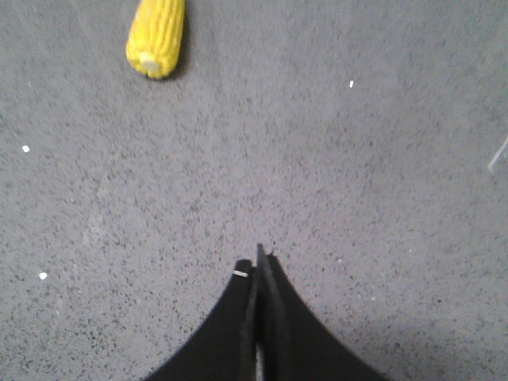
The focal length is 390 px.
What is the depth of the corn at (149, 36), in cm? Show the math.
Physical span ≈ 5.0 cm
Edge pixels: (129, 33), (180, 41)
Span in pixels = √((180 - 129)² + (41 - 33)²) = 52 px
Depth = focal length · physical span / span in pixels = 390 · 5.0 / 52 = 37.5 cm
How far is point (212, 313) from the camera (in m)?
0.084
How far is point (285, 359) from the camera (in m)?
0.067
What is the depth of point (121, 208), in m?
0.323
